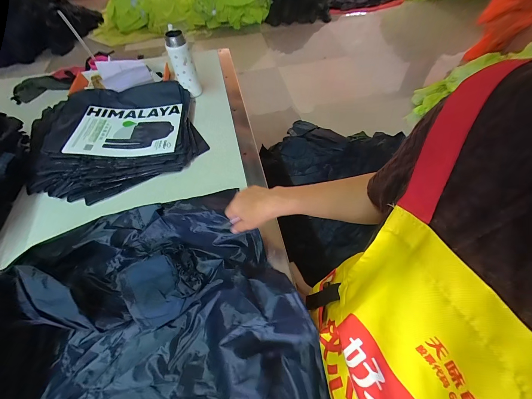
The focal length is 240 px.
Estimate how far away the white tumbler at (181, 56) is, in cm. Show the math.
Opposite edges: (169, 23), (193, 97)
Physical size ≈ 24.4 cm
Apparent size = sqrt((193 - 169)^2 + (97 - 23)^2) = 78 px
Depth = focal length * physical size / apparent size = 240 * 24.4 / 78 = 75.1 cm
